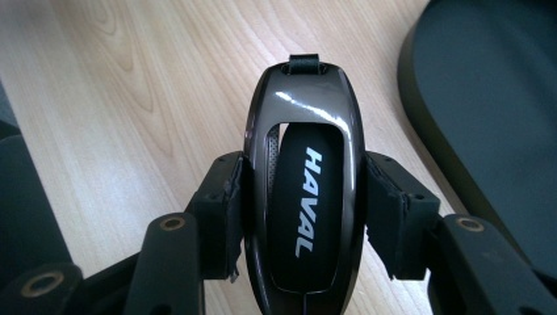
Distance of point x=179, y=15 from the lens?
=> 23 cm
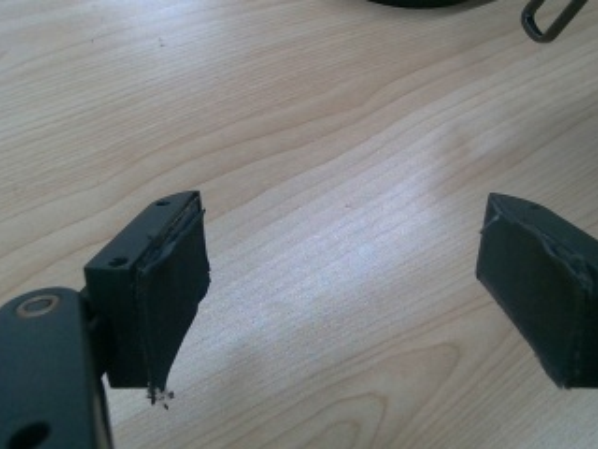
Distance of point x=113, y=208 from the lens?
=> 18 cm
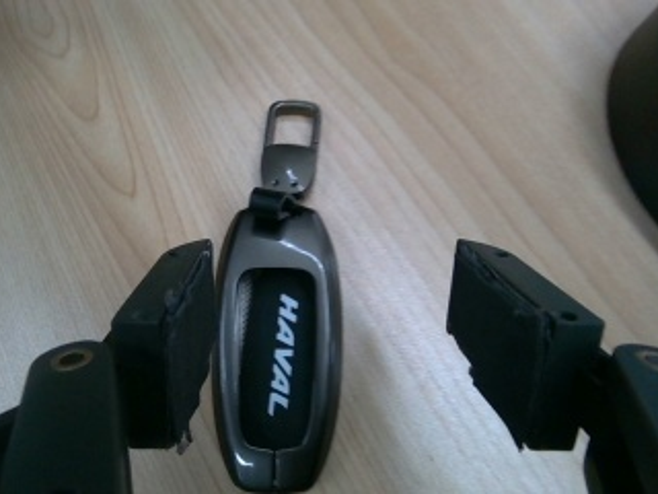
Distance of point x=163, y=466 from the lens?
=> 14 cm
